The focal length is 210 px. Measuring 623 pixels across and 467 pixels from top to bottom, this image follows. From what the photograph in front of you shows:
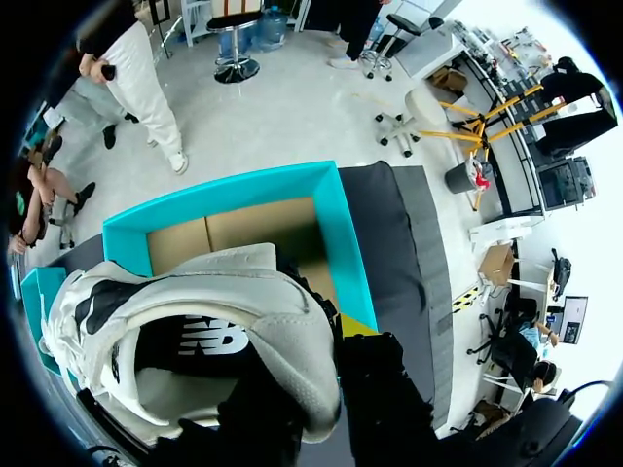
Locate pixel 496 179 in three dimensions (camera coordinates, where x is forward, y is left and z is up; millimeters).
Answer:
(1824, -2134, 756)

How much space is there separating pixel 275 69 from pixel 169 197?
1.71 m

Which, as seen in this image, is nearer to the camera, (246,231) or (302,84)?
(246,231)

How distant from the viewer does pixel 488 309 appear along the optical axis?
162.3cm

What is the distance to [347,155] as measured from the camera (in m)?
1.30

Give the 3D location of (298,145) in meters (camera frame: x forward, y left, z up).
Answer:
(1.217, 0.184, 0.610)

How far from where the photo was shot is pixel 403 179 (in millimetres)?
466

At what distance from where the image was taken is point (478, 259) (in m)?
1.58

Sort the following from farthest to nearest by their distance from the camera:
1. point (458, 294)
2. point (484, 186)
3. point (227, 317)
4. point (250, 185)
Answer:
1. point (458, 294)
2. point (484, 186)
3. point (250, 185)
4. point (227, 317)

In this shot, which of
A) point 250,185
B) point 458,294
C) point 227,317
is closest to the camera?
point 227,317

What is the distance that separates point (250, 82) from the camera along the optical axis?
45.72 inches

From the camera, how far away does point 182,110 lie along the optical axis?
3.332ft

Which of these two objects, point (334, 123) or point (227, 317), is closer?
point (227, 317)

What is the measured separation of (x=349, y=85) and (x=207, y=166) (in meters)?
1.32

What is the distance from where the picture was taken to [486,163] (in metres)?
1.23

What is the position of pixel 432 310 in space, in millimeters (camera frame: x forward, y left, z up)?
(461, -277, -186)

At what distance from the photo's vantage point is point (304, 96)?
1259 mm

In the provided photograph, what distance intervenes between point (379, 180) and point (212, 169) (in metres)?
1.07

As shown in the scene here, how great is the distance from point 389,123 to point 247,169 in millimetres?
1178

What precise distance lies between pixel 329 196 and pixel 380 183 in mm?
196

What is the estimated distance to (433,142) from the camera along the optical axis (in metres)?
1.55

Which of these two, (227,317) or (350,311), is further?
(350,311)

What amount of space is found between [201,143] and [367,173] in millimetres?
1201
